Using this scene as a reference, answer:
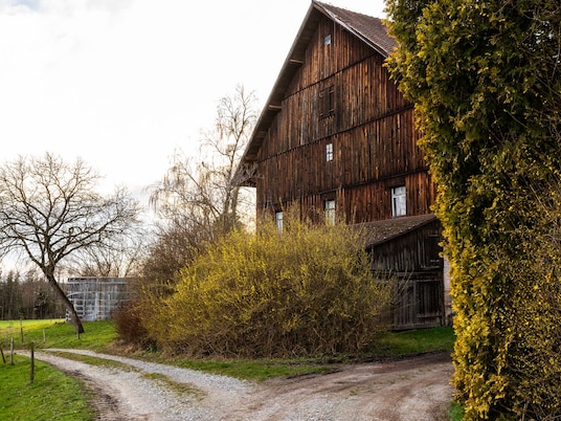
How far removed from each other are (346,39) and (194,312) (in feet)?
54.9

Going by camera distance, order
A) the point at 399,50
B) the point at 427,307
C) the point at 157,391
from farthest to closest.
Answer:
1. the point at 427,307
2. the point at 157,391
3. the point at 399,50

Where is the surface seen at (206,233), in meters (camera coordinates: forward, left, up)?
(20.54, 2.75, -0.84)

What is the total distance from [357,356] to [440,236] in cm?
930

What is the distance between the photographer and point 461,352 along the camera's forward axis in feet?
26.0

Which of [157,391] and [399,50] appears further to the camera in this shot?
[157,391]

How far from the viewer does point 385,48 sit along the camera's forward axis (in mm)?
24483

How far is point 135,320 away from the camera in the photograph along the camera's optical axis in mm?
21446

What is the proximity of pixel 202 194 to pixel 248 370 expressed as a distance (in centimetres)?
1378

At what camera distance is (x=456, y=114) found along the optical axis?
7765 millimetres

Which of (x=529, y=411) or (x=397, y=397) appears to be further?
(x=397, y=397)

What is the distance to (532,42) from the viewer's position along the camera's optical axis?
710 centimetres

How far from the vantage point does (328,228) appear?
17.5m

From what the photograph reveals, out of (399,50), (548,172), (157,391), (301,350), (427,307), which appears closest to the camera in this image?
(548,172)

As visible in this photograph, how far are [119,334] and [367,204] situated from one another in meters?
12.5

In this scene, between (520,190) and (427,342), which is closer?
(520,190)

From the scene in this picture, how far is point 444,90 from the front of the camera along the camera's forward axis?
782cm

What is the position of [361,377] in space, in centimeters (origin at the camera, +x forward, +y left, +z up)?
(1310, -191, -394)

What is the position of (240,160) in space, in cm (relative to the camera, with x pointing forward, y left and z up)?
(3498, 256, 315)

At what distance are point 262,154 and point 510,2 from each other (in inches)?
1040

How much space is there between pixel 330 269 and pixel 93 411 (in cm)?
769

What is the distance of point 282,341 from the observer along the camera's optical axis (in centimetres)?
1630

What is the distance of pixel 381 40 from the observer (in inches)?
1027
